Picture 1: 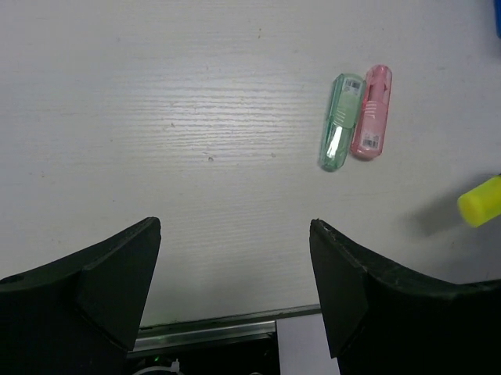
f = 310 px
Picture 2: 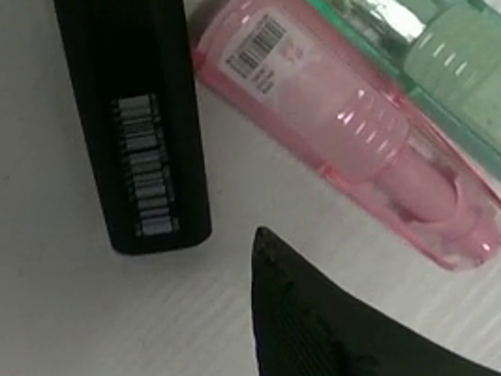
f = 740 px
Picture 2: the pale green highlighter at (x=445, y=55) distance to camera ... 6.2 inches
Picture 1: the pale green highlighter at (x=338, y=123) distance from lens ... 10.4 inches
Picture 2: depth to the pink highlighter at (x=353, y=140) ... 6.4 inches
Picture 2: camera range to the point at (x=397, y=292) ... 7.4 inches
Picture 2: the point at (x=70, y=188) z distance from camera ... 6.7 inches
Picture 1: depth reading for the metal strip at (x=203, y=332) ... 9.9 inches
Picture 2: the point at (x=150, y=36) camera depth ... 5.9 inches
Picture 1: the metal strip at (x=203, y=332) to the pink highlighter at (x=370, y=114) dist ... 9.2 inches
